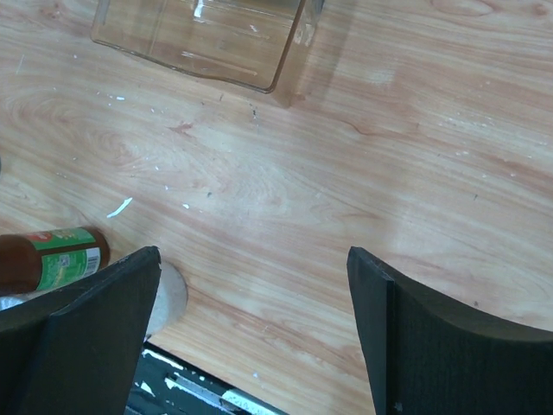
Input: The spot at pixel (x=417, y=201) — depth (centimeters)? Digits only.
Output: 29.4
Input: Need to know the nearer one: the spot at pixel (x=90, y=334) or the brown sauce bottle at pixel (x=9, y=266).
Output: spot at pixel (x=90, y=334)
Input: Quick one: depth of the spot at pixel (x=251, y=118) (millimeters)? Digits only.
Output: 325
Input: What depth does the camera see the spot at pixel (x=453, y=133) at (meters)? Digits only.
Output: 0.286
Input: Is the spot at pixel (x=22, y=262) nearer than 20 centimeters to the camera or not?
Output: no
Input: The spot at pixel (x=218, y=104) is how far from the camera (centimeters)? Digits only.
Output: 33.1
